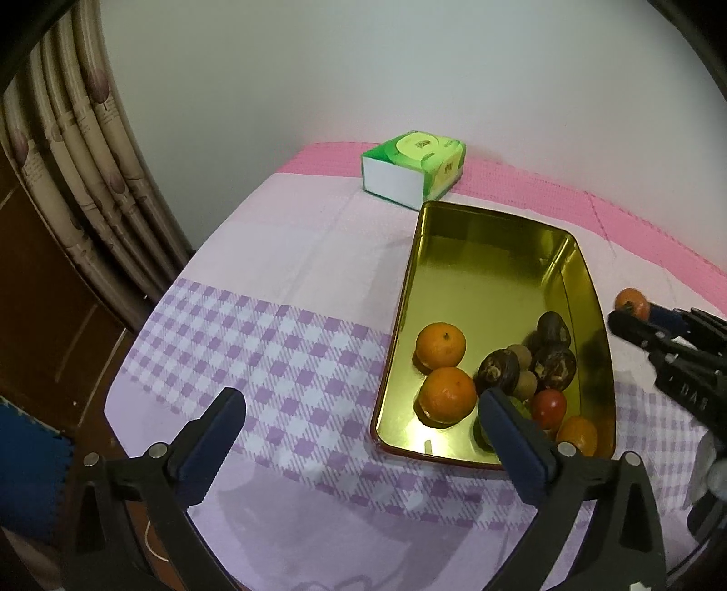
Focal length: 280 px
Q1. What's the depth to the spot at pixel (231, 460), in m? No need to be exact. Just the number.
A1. 0.18

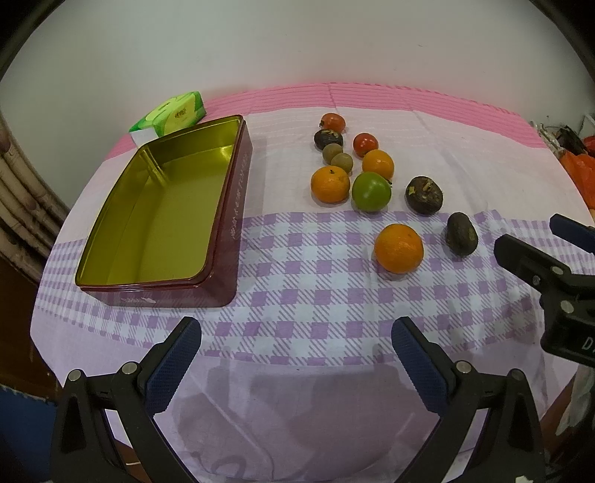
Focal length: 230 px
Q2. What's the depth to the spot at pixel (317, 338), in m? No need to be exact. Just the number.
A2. 0.16

